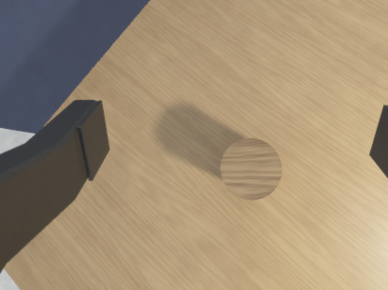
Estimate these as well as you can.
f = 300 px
Along the approach direction, how far must the gripper still advance to reach the cylinder? -> 0.117 m.
Sideways distance, fingertips to the cylinder? -> Right: 0.025 m.
